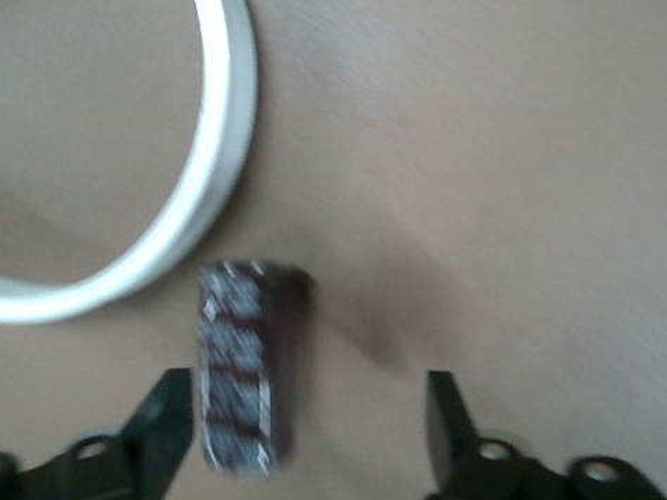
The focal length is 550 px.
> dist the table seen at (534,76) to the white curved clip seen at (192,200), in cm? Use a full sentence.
The vector from the table seen at (534,76) to the white curved clip seen at (192,200) has a length of 11.4 cm.
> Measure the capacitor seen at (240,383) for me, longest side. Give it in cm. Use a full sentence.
The longest measurement of the capacitor seen at (240,383) is around 6.4 cm.
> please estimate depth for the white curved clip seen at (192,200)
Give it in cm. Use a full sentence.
Measured from the camera, the white curved clip seen at (192,200) is 17.1 cm away.
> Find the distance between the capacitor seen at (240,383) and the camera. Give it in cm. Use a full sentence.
In camera coordinates, the capacitor seen at (240,383) has a depth of 16.4 cm.
